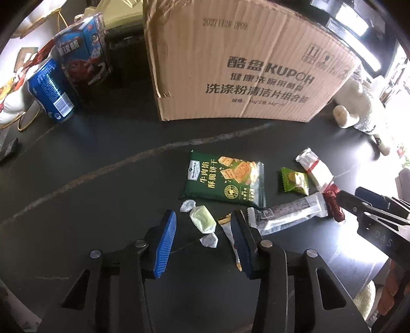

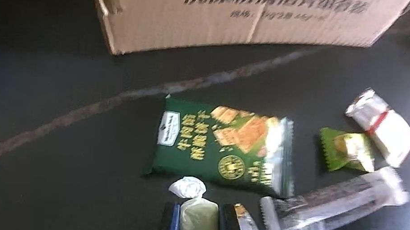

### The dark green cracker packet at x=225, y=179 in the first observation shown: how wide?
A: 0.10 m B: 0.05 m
B

